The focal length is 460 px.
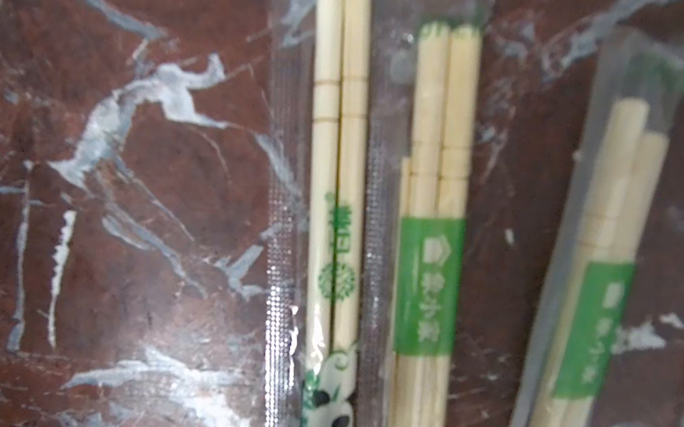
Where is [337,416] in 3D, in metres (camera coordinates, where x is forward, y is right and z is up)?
(0.098, -0.001, -0.043)

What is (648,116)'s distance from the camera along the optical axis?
3.60 inches

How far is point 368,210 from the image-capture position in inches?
3.76

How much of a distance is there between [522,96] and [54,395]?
0.405ft

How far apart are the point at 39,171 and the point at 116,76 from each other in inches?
1.05

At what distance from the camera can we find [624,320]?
0.099 meters

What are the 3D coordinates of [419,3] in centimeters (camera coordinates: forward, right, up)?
(9.0, 1.4, 3.5)

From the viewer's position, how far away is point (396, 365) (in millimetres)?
98

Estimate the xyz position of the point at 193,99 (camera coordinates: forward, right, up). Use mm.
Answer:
(95, -31, 21)

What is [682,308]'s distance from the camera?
0.321 ft

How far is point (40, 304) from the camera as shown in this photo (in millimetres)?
102

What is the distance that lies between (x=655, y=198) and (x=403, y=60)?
0.182ft

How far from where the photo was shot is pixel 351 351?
0.098 metres

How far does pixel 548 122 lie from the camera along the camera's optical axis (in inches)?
3.69

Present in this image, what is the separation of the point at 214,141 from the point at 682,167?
0.092m

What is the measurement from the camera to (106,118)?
0.096m

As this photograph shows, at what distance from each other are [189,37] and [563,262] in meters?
0.085
